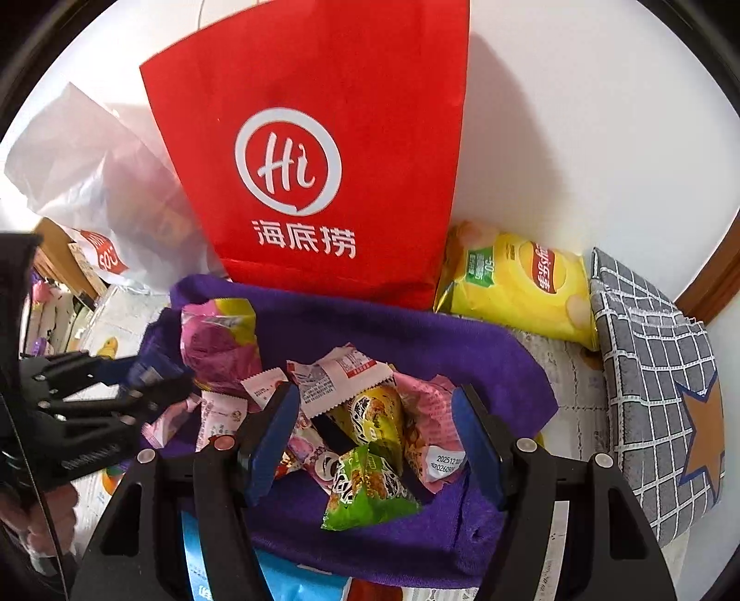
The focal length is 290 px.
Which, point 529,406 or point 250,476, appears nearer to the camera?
point 250,476

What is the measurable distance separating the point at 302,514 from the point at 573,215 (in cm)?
38.9

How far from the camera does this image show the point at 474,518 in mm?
144

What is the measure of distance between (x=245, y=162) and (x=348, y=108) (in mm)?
88

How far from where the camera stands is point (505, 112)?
18.7 cm

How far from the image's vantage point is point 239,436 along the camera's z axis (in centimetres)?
7.5

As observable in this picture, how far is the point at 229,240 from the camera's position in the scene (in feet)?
0.790

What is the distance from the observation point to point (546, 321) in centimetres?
23.8

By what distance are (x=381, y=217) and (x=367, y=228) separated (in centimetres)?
1.5

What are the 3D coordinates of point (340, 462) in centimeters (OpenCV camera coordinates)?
(-2.2, 9.2, 16.1)

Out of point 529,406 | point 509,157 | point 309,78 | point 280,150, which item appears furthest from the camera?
point 509,157

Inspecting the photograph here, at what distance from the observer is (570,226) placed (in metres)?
0.262

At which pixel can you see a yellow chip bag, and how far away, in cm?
(522, 282), 24.4 cm

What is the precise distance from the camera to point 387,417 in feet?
0.543

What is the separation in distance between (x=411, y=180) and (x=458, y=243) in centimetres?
13.1

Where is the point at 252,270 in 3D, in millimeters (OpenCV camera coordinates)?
(-125, -46, 268)

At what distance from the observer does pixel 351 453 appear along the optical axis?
0.159 meters

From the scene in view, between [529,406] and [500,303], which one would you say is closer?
[529,406]
